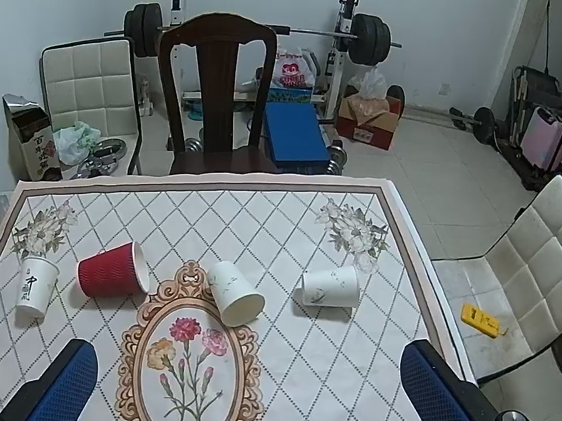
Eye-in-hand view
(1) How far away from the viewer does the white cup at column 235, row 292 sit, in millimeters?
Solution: Estimated at 532 mm.
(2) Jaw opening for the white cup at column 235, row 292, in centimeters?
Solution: My estimate is 6.4 cm.
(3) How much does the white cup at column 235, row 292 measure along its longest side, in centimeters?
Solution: Estimated 10.6 cm.
